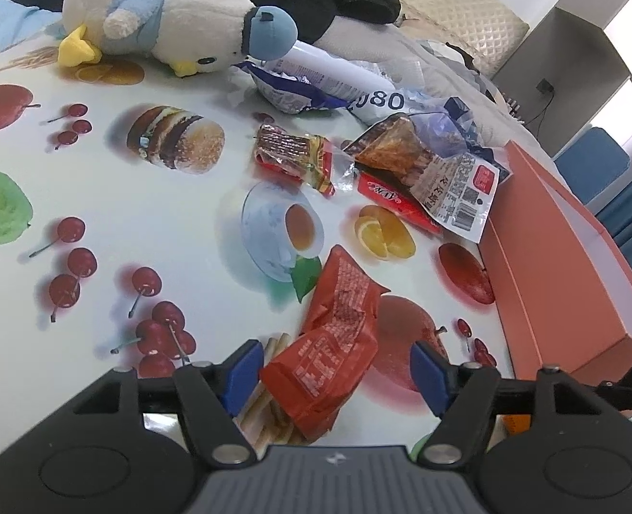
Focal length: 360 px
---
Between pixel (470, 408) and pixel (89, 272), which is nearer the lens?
pixel (470, 408)
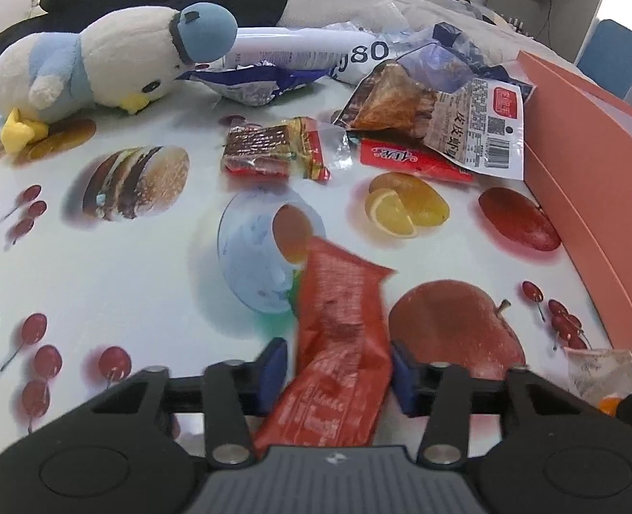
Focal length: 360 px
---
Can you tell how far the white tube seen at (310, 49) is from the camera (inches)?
15.4 inches
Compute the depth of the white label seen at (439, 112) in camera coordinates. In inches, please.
11.5 inches
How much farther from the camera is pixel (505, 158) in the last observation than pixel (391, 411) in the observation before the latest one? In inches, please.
3.3 inches
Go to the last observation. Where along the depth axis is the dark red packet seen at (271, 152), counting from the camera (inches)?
10.4 inches
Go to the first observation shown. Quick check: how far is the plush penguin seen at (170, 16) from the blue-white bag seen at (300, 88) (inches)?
6.2 inches
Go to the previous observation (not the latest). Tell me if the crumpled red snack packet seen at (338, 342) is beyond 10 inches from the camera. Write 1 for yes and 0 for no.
0
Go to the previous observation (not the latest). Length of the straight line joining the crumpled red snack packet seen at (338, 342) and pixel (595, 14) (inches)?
82.2 inches
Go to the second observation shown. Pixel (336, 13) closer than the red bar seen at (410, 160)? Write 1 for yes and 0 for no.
0
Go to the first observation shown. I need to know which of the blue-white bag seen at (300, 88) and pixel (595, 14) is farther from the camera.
pixel (595, 14)
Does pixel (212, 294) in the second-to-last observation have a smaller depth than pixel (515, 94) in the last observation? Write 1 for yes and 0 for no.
1
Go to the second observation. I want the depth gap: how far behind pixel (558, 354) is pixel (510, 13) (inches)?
50.9 inches
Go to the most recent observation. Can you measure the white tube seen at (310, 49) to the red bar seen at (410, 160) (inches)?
8.4 inches
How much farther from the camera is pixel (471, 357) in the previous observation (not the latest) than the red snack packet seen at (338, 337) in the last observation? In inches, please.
5.5 inches
